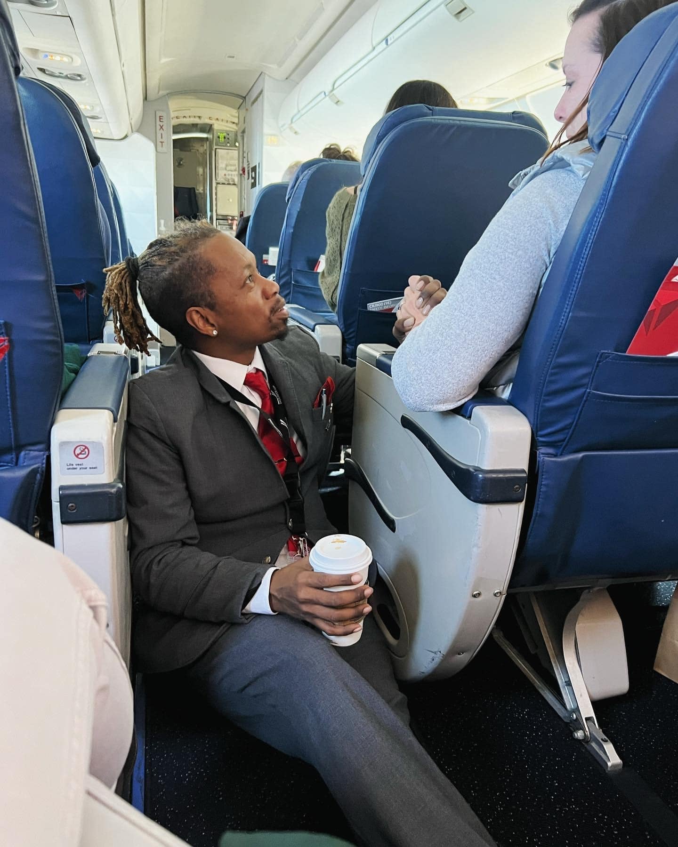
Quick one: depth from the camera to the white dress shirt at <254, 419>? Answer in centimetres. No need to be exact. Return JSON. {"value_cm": 116}
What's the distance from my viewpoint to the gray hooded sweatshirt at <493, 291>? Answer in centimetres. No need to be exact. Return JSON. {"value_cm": 89}
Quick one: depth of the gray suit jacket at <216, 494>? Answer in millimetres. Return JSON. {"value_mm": 1096}
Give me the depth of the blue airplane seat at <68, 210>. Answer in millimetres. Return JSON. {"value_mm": 1401}
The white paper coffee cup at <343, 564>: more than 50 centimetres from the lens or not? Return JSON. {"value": true}
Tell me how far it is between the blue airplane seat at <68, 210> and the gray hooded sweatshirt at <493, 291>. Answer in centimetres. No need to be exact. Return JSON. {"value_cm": 82}
